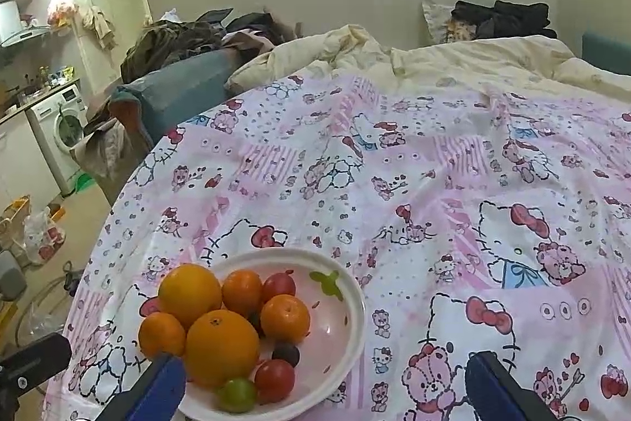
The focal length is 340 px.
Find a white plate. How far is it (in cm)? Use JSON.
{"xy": [331, 348], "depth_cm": 27.8}
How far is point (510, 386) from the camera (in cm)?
8.2
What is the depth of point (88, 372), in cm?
25.9
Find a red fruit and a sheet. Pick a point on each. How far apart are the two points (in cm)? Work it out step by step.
Red fruit: pixel (275, 375), depth ≈ 24.5 cm
Sheet: pixel (549, 231), depth ≈ 32.3 cm
Difference across the image ≈ 31.2 cm
Depth difference = 32.3 − 24.5 = 7.8 cm
Total distance = √(difference across the image² + depth difference²) = √(31.2² + 7.8²) = 32.2 cm
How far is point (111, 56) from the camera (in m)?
2.226
